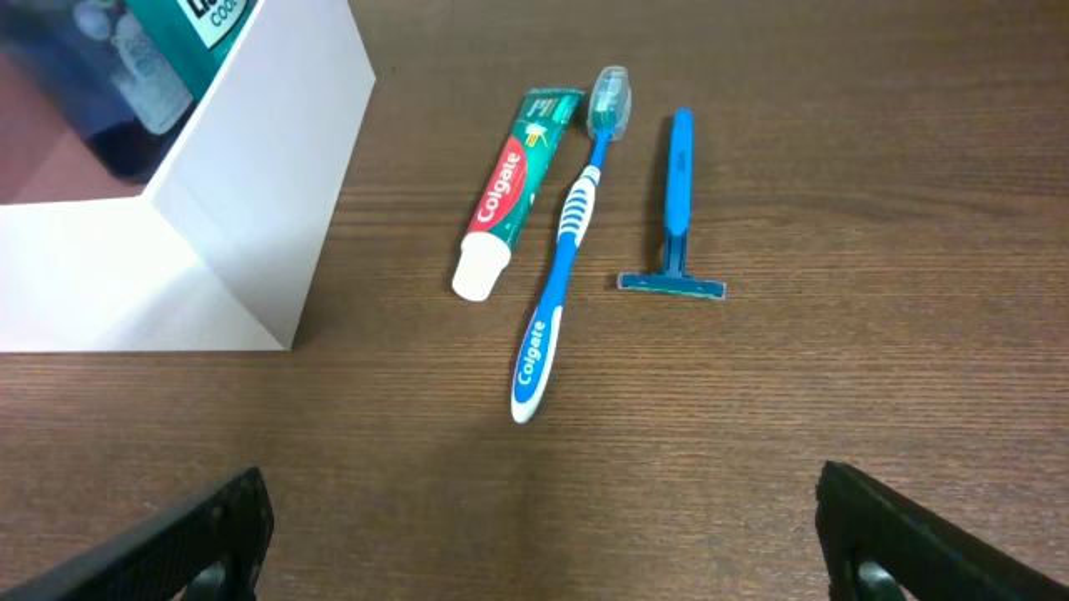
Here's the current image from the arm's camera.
Which lies at the greater depth: the toothbrush or the blue razor at [670, 282]? Answer: The toothbrush is further away.
I'd like to know the width of the Colgate toothpaste tube. I need it in centimeters. Answer: Looks like 2.2 cm.
